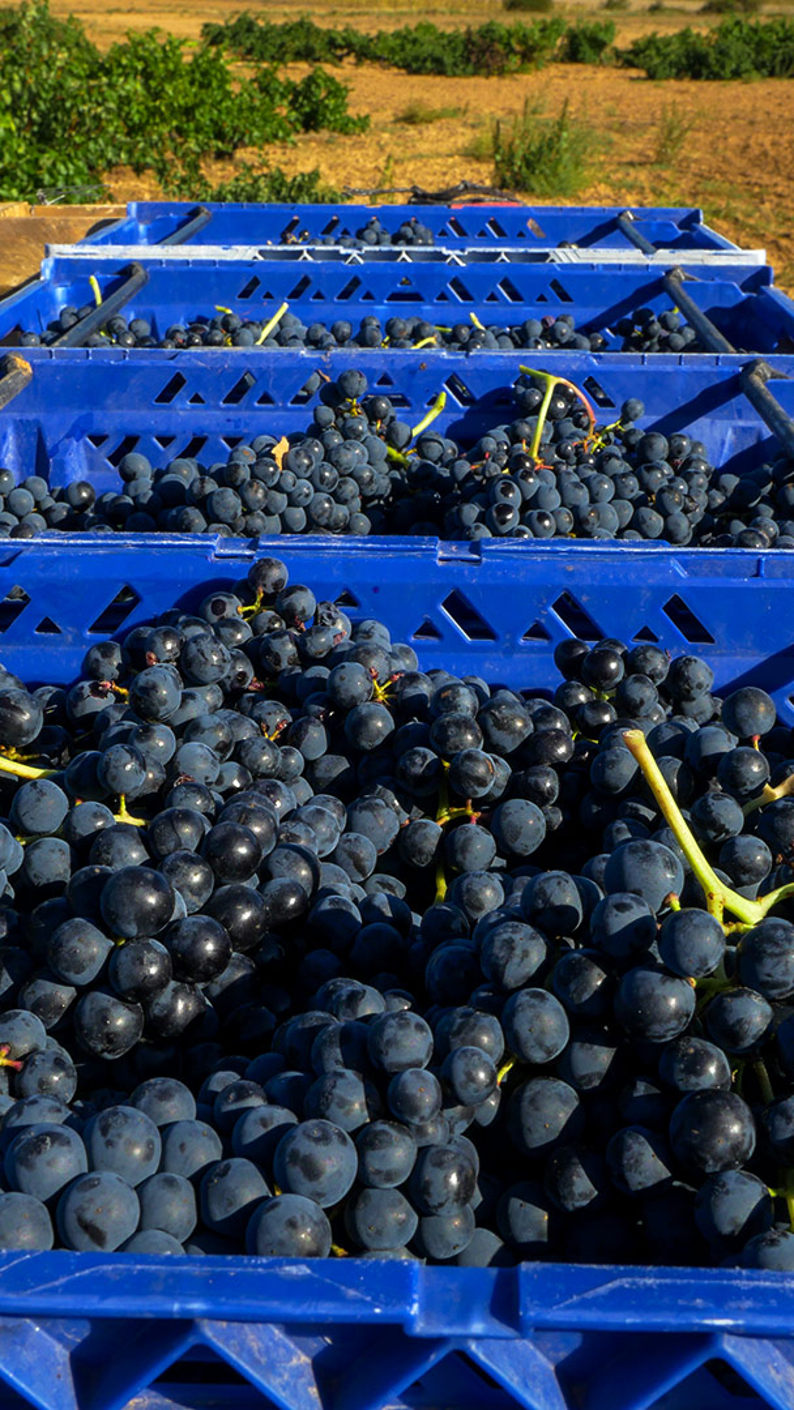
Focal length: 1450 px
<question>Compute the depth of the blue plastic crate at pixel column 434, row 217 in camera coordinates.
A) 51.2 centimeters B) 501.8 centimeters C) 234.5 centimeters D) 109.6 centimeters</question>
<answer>D</answer>
